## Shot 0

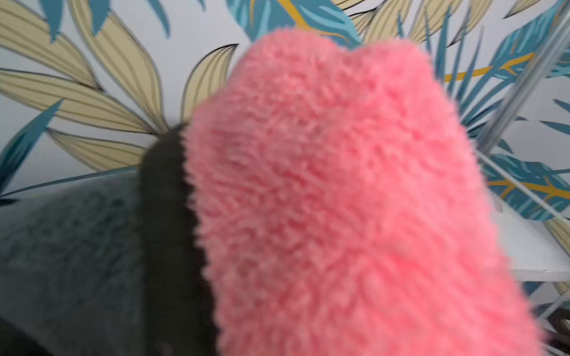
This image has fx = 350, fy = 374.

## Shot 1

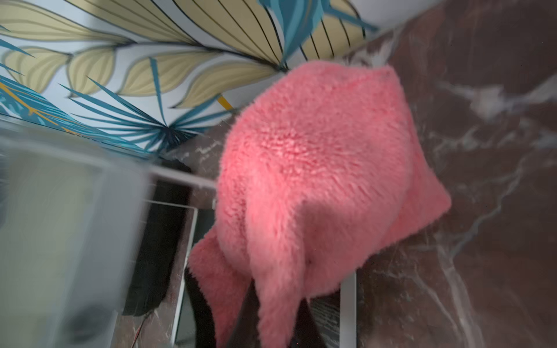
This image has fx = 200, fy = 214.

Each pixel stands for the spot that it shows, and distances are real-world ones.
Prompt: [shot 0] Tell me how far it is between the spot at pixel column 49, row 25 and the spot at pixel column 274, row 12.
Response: 0.277 m

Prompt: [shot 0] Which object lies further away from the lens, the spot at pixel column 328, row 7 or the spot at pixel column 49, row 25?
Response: the spot at pixel column 328, row 7

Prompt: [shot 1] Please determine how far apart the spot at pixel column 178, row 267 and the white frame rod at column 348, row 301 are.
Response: 0.342 m

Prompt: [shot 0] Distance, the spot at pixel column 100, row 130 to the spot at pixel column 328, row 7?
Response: 0.370 m

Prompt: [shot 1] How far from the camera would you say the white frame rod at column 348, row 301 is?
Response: 0.160 m

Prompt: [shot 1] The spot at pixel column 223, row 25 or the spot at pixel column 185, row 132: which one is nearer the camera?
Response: the spot at pixel column 223, row 25

